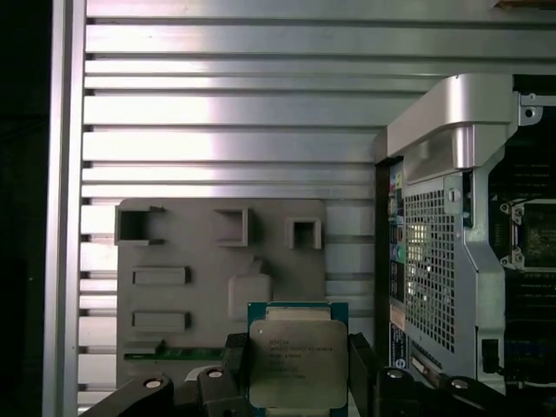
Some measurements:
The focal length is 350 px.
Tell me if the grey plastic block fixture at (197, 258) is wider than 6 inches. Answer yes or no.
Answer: Yes.
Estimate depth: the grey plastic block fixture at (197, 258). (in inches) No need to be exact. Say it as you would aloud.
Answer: Fourteen inches.
